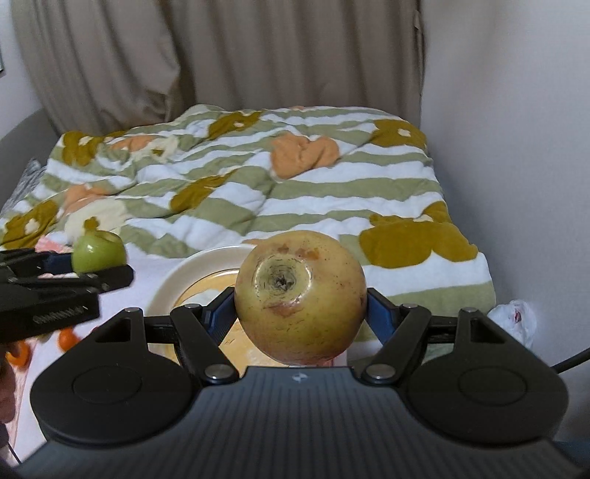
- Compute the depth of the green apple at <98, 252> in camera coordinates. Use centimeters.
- It's roughly 17 cm from the lens.
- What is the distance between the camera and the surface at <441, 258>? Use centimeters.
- Its depth is about 42 cm.
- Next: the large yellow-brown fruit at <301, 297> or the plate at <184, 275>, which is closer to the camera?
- The closer one is the large yellow-brown fruit.
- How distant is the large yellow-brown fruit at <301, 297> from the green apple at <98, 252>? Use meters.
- roughly 0.17 m
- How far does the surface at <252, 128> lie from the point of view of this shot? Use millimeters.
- Close to 1023 mm.
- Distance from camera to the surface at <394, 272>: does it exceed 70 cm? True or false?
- False.
